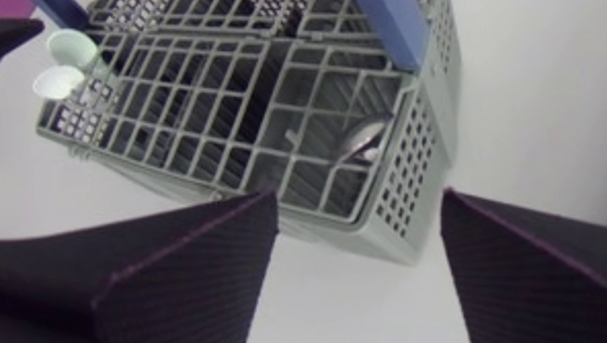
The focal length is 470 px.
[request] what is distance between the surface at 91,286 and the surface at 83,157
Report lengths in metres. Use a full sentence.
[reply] The distance separating the surface at 91,286 and the surface at 83,157 is roughly 0.202 meters.
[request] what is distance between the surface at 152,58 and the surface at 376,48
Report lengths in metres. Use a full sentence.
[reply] The distance separating the surface at 152,58 and the surface at 376,48 is roughly 0.121 meters.
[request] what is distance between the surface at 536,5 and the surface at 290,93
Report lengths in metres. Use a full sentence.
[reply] The distance separating the surface at 536,5 and the surface at 290,93 is roughly 0.207 meters.
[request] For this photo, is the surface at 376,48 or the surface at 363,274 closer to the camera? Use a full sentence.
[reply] Comparing the surface at 376,48 and the surface at 363,274, the smaller distance from the camera belongs to the surface at 376,48.
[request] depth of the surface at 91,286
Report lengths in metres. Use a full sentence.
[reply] The photo places the surface at 91,286 at a depth of 0.054 meters.
